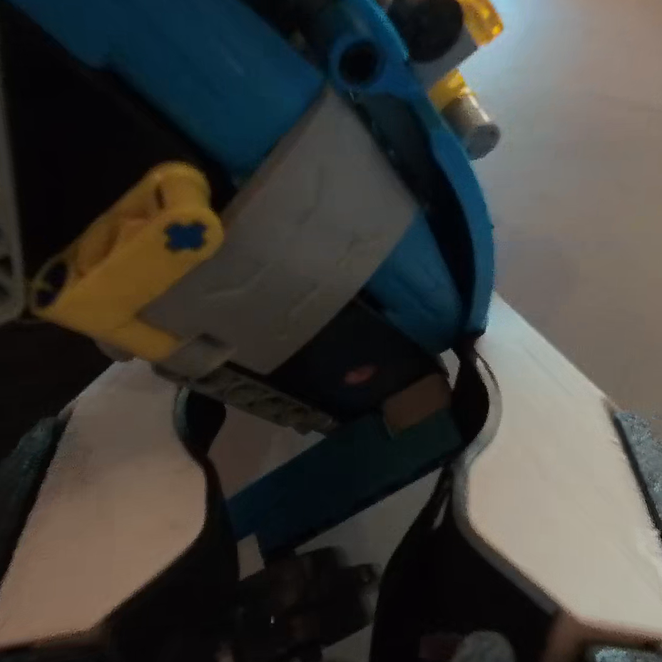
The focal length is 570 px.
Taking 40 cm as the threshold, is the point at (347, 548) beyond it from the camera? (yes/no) No
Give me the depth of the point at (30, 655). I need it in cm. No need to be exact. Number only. 6
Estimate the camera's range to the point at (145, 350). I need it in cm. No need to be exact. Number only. 8
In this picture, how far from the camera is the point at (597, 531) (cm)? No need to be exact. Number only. 7
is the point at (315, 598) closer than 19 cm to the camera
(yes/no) Yes
